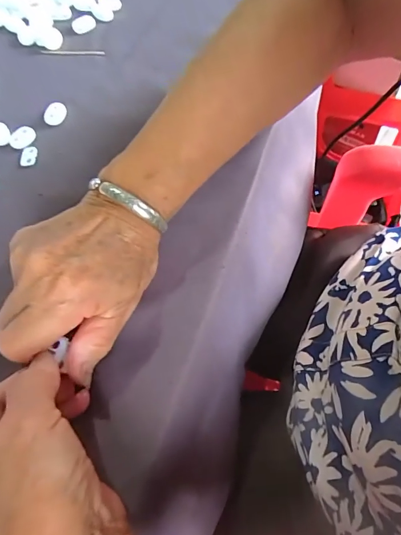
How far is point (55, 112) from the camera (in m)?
0.322
